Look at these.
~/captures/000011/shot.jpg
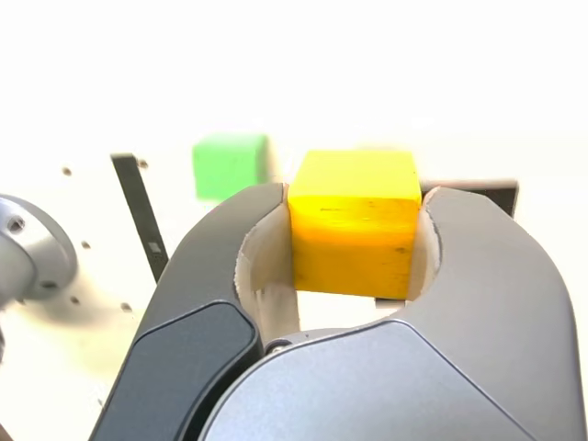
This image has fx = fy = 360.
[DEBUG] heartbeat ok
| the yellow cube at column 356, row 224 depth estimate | 9.9 centimetres |
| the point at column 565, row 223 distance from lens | 23.9 centimetres |
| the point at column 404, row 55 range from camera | 19.9 centimetres |
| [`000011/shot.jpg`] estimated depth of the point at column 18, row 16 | 21.8 centimetres |
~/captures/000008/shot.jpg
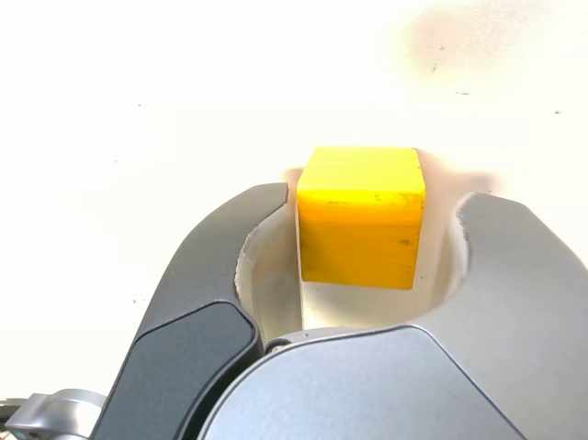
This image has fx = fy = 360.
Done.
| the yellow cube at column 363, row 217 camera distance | 10.2 centimetres |
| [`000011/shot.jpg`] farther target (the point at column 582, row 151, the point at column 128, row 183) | the point at column 128, row 183 |
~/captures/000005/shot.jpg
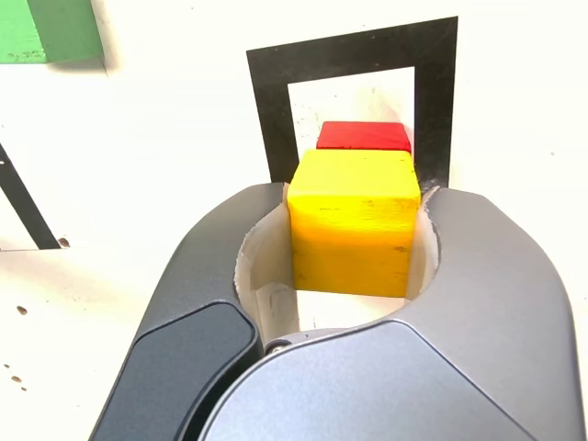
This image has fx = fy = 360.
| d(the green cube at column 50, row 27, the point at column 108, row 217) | 12.2 centimetres |
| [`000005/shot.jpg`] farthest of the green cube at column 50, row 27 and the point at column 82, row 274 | the point at column 82, row 274 |
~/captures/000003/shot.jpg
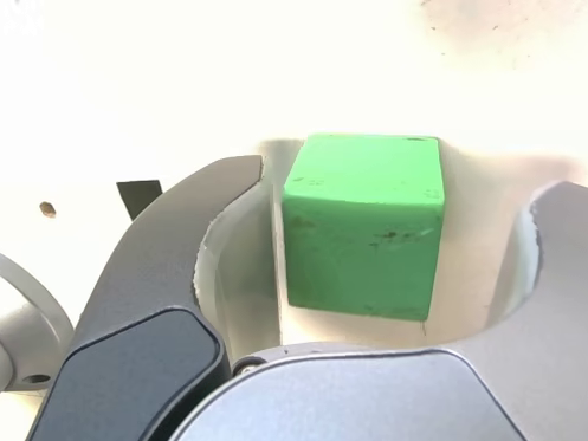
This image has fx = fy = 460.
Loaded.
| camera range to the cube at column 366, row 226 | 10.5 centimetres |
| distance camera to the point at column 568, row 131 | 12.0 centimetres |
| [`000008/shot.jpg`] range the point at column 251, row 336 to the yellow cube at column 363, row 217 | 5.0 centimetres |
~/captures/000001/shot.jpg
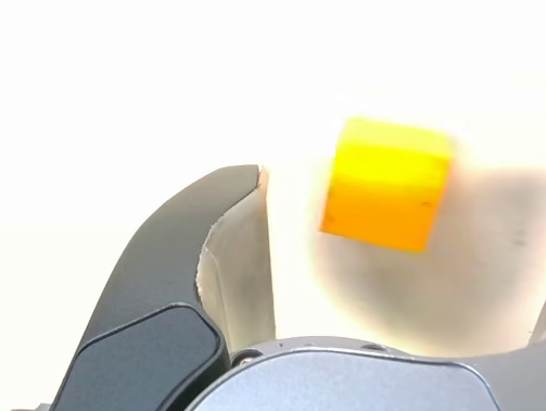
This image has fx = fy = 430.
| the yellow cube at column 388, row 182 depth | 14.8 centimetres |
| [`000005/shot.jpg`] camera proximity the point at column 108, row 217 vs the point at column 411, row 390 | the point at column 411, row 390 |
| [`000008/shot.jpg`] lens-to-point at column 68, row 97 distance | 15.0 centimetres |
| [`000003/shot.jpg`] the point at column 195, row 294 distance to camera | 7.5 centimetres |
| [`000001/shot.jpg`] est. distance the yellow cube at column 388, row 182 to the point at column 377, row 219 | 1.4 centimetres |
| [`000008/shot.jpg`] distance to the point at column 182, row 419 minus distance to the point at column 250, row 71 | -7.3 centimetres |
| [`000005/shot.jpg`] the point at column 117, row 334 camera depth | 30.6 centimetres |
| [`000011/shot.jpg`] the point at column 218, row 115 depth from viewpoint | 22.9 centimetres |
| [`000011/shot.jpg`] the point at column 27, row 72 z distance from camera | 23.3 centimetres |
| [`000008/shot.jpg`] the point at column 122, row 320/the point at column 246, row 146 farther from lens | the point at column 122, row 320 |
